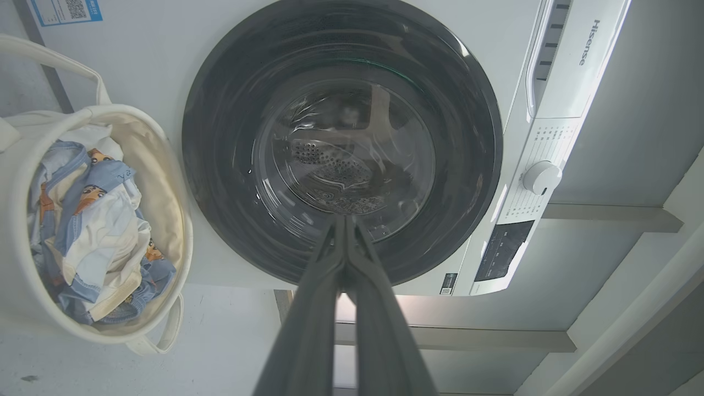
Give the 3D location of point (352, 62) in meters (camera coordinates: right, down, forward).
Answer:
(0.004, -0.175, 0.371)

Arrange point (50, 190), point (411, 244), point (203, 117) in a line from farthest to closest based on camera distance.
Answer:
point (411, 244)
point (203, 117)
point (50, 190)

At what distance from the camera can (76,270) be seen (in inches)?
11.81

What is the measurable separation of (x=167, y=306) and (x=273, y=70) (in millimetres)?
380

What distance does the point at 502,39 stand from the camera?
0.336 metres

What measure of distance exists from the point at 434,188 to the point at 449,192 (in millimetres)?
25

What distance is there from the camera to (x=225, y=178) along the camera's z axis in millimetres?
442

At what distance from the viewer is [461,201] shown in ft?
1.455

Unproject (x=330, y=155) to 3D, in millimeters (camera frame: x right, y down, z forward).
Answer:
(-33, -61, 476)

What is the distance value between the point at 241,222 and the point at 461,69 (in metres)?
0.417

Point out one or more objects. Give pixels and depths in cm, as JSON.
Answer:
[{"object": "dial", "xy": [542, 177], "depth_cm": 44.0}, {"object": "door", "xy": [220, 165], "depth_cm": 42.8}]

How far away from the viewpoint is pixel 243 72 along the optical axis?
1.175ft

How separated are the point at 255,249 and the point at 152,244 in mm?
164

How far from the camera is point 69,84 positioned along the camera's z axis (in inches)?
15.89

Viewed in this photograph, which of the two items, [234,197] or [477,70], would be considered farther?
[234,197]

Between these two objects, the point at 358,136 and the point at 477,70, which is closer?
the point at 477,70

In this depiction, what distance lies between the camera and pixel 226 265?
23.98 inches

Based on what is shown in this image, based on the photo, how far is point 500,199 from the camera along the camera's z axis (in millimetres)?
475
